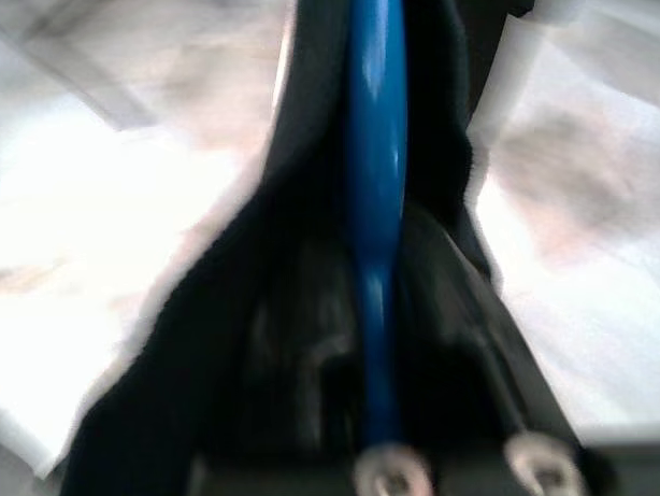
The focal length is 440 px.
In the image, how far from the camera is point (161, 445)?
8.2 centimetres

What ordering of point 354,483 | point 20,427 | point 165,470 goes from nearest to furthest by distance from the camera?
point 354,483, point 165,470, point 20,427

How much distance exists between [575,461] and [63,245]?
983 mm

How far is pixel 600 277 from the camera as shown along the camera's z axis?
85.0cm

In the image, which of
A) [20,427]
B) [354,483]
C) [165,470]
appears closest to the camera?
[354,483]

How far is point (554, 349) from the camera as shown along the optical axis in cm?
79.3

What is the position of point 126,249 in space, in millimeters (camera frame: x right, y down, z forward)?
(-407, 2, 860)

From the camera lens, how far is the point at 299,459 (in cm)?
6.3

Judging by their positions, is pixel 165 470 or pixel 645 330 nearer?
pixel 165 470

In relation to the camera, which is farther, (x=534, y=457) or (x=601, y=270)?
(x=601, y=270)

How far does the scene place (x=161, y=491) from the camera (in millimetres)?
76

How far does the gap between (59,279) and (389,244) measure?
3.056ft

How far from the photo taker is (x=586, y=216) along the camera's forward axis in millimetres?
904

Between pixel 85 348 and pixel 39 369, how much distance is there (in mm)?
81

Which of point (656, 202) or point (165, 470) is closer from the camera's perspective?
point (165, 470)

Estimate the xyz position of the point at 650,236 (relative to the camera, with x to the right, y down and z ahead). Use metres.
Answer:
(0.659, -0.024, 0.888)

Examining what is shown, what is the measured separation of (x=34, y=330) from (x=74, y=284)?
103mm

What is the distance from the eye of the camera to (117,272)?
84.0 centimetres

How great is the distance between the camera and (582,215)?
90.5 centimetres

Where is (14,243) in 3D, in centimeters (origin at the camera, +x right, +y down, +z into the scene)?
(-63.7, -0.9, 86.4)

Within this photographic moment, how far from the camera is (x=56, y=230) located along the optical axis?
0.88 metres

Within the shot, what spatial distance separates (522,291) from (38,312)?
916 millimetres
